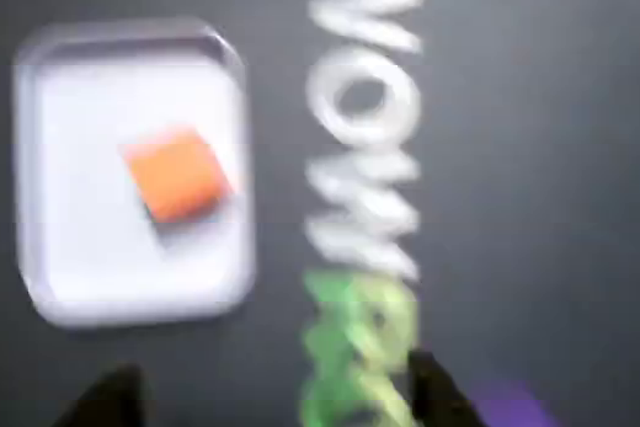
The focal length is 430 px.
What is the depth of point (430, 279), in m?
0.225
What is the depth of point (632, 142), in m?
0.238
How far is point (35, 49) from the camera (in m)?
0.221
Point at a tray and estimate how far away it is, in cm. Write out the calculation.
Position in the image: (78, 245)
Endpoints: (123, 21), (140, 324)
Size in the image = √((140 - 123)² + (324 - 21)²) = 303 px
Physical size ≈ 15.6 cm
Depth = focal length × physical size / size in the image = 430 × 15.6 / 303 = 22.1 cm
